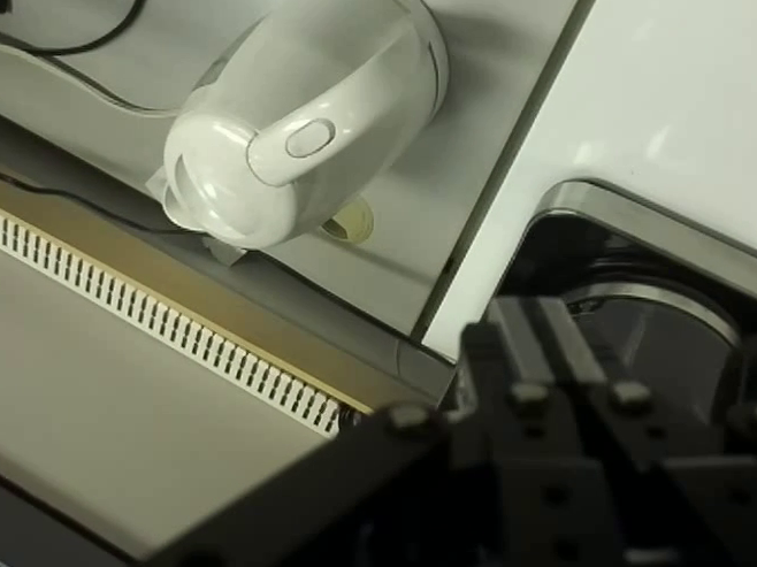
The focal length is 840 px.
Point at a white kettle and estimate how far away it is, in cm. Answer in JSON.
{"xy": [305, 113], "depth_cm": 53.6}
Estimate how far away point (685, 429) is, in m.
0.122
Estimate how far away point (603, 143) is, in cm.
53.3
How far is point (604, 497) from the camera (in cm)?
9.8
